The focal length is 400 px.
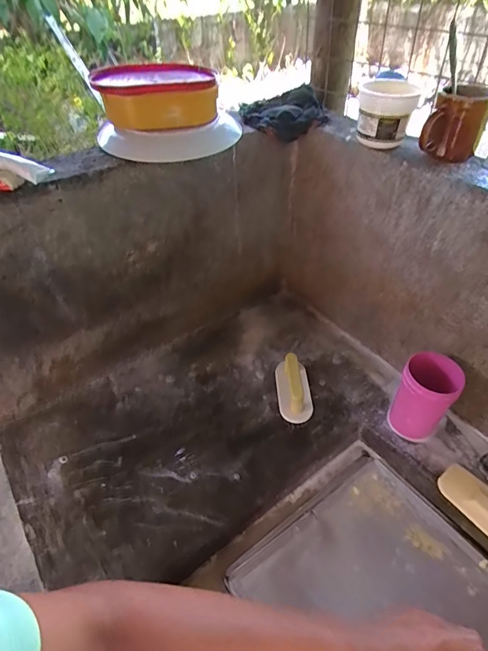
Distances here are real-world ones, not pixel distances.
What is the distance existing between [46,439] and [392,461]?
60.8 centimetres

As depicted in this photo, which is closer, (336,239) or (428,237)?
(428,237)

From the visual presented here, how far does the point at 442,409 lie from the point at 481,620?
0.923 ft

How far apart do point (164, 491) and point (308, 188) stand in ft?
1.986

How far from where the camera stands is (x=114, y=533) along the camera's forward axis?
1.946 feet

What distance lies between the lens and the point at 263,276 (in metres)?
0.915

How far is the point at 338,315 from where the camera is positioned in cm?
88.1

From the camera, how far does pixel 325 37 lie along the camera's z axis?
0.728m

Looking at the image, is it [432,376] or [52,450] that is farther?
[52,450]

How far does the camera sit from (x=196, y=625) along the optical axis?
1.084 ft

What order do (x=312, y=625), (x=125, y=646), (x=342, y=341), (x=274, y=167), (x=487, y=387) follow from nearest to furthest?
(x=125, y=646) → (x=312, y=625) → (x=487, y=387) → (x=274, y=167) → (x=342, y=341)

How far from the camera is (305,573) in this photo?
595mm

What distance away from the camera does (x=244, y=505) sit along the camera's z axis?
0.625 meters

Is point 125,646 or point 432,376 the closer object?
point 125,646

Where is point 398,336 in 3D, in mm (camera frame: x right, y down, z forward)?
(290, 21, 756)

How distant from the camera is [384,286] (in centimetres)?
73.3

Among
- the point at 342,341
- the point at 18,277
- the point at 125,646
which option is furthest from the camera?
the point at 342,341

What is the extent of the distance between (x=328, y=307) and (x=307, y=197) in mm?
243

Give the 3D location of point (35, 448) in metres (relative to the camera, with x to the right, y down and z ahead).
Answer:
(-0.360, 0.213, 0.693)

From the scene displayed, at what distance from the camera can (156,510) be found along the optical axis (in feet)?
2.037

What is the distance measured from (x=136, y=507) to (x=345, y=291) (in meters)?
0.552

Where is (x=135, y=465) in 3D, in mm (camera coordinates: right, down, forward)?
(-181, 234, 672)

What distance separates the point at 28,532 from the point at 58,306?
1.129ft
